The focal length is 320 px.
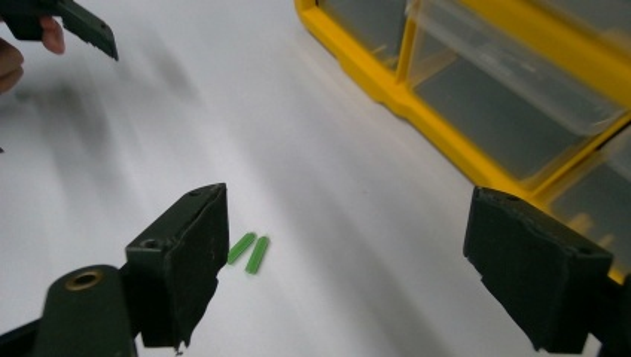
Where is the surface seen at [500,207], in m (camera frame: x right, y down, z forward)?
(0.048, 0.008, 0.083)

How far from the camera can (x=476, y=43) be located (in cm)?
15.9

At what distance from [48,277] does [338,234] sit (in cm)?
20.4

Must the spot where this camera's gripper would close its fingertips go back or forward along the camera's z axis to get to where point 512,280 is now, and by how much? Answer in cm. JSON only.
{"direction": "back", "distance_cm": 3.3}

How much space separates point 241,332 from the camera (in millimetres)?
197

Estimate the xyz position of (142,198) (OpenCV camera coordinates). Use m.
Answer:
(-0.133, 0.016, 0.248)

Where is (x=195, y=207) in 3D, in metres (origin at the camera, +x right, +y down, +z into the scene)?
(-0.030, 0.007, 0.082)

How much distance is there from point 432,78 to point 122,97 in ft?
0.891

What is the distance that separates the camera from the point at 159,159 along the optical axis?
0.865 feet

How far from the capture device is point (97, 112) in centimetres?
29.4

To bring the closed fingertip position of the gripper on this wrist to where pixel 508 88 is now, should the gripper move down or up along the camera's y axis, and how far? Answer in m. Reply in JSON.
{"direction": "up", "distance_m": 0.054}

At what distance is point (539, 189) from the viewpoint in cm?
18.5

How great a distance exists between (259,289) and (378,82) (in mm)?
175

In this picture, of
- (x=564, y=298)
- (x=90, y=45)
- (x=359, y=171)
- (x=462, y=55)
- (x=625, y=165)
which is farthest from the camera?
(x=90, y=45)

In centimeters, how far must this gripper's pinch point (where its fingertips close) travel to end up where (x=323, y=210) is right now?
11.9

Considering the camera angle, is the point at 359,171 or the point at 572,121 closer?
the point at 572,121

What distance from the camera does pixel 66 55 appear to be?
336mm

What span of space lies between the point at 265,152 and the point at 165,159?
8.3 centimetres

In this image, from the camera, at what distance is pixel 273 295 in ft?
0.675

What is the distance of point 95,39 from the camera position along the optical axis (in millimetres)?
223

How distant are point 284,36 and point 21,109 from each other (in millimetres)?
259

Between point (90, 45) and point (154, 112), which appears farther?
point (90, 45)

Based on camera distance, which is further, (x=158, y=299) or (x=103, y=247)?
(x=103, y=247)

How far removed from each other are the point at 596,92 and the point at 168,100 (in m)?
0.299

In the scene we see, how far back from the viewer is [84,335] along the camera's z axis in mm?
49

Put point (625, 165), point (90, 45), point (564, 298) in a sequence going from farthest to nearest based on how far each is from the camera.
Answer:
point (90, 45)
point (625, 165)
point (564, 298)

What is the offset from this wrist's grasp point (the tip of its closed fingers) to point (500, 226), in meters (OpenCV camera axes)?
(0.039, 0.006, -0.029)
